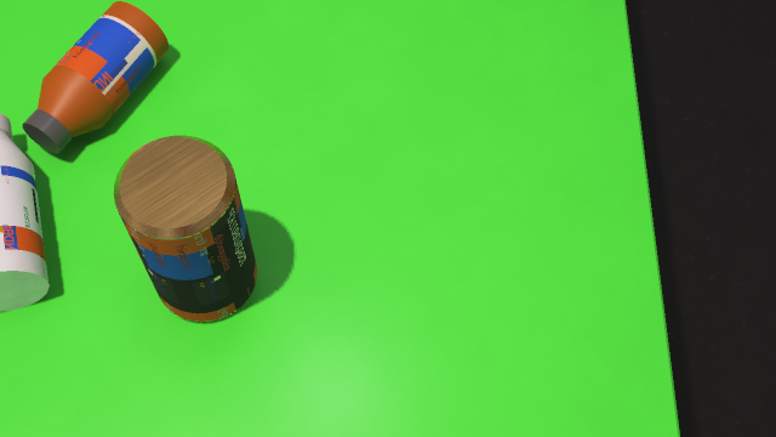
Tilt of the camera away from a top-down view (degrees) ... 29°
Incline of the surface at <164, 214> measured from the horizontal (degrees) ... 0°
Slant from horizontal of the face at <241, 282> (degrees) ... 90°
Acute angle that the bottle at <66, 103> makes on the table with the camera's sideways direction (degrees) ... 61°
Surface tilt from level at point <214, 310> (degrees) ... 90°
